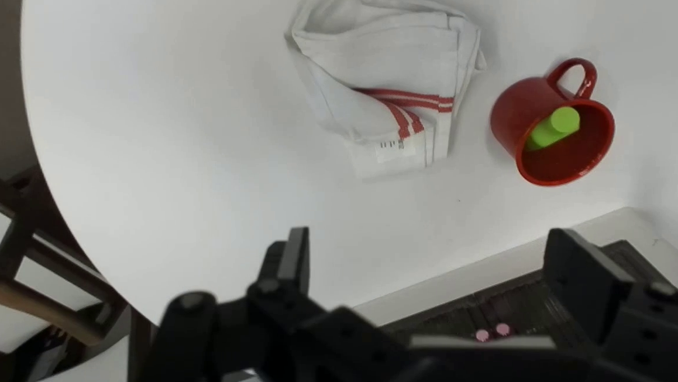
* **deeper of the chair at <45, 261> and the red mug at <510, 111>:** chair
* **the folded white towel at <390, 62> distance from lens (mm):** 369
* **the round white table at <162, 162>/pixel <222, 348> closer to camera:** pixel <222, 348>
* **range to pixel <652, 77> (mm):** 447
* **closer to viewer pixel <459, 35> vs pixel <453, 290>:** pixel <459, 35>
